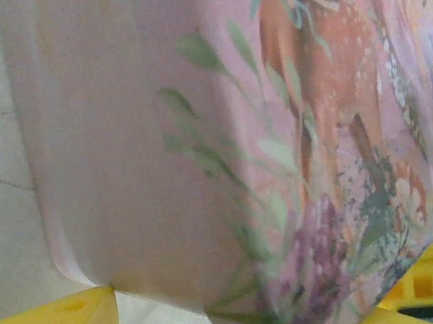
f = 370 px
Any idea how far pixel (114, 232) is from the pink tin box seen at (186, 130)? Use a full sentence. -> The direct distance between pixel (114, 232) and the pink tin box seen at (186, 130) works out to 36mm.
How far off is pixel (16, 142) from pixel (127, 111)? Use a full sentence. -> The distance of pixel (127, 111) from pixel (16, 142) is about 59mm.
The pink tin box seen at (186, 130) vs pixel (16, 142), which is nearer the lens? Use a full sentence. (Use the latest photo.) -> Of the pink tin box seen at (186, 130) and pixel (16, 142), the camera is closer to the pink tin box seen at (186, 130).
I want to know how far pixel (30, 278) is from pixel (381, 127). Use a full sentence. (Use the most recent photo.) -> The actual distance between pixel (30, 278) and pixel (381, 127) is close to 104mm.
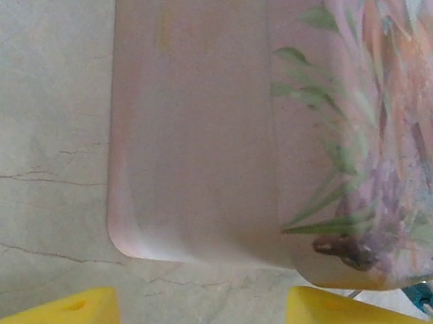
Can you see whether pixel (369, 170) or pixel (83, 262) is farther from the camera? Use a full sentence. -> In this photo, of pixel (369, 170) and pixel (83, 262), the more distant one is pixel (83, 262).
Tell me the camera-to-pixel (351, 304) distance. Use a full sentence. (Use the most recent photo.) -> The distance from the camera to pixel (351, 304) is 79mm.
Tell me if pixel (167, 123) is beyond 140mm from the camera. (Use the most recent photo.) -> No.
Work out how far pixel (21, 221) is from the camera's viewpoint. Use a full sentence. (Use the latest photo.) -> The range from the camera to pixel (21, 221) is 103mm.
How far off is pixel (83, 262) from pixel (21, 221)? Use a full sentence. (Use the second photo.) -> Between pixel (21, 221) and pixel (83, 262), the distance is 23mm.
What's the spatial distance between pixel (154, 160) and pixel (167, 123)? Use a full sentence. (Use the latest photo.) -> The Euclidean distance from pixel (154, 160) to pixel (167, 123) measures 11mm.
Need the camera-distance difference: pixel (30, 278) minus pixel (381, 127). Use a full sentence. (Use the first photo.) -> Along the optical axis, pixel (30, 278) is offset behind pixel (381, 127) by 28mm.
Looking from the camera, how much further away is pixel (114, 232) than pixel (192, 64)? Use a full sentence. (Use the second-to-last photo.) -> From the viewpoint, pixel (114, 232) is farther than pixel (192, 64) by approximately 26mm.
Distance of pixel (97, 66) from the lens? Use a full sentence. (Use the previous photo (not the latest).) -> Pixel (97, 66) has a depth from the camera of 74mm.
